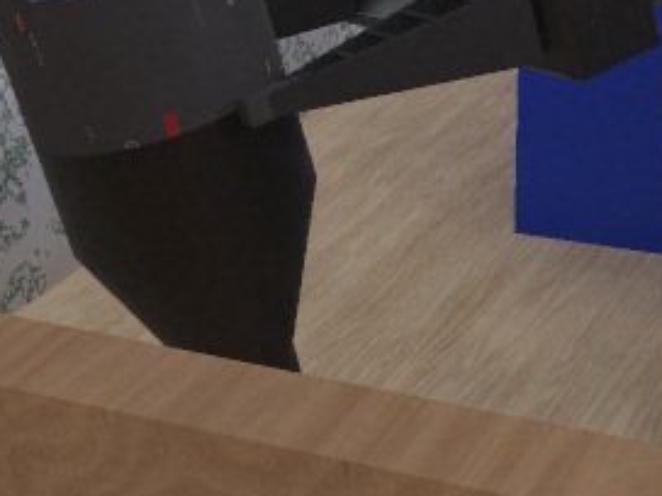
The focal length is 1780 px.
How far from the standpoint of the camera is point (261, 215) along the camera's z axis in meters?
0.51

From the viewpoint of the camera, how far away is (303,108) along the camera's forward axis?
0.50 m

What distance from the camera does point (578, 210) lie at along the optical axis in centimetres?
101.8

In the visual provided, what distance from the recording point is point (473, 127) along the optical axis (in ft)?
3.96

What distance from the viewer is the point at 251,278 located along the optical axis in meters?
0.52

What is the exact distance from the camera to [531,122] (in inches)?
39.72

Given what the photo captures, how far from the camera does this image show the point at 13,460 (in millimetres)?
269

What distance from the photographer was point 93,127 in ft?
1.62

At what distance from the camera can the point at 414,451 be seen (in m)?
0.24
